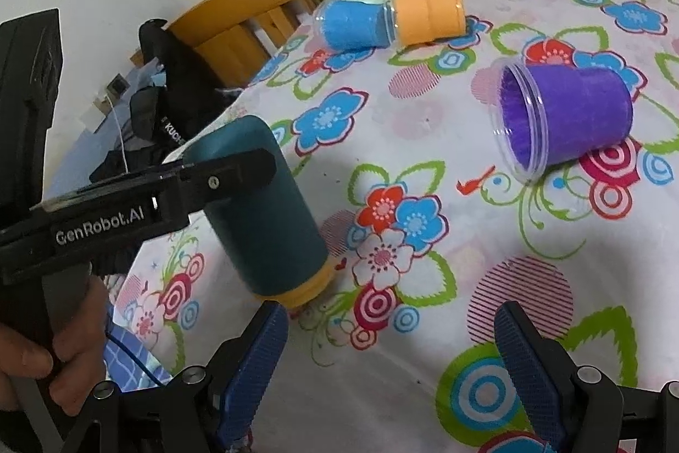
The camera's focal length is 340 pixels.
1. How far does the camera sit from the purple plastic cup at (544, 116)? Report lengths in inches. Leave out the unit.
6.0
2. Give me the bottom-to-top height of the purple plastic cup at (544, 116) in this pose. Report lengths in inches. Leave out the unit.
2.9
